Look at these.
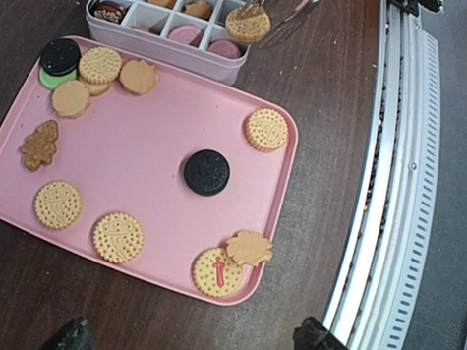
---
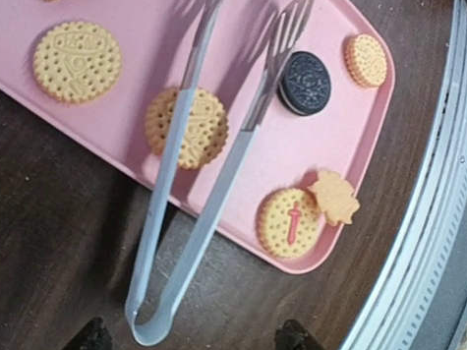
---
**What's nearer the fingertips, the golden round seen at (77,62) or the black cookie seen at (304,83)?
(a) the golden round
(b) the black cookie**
(a)

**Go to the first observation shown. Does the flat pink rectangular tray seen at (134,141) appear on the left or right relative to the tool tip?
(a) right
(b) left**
(b)

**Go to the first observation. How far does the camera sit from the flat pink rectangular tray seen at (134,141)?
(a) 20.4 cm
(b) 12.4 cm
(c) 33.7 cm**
(c)

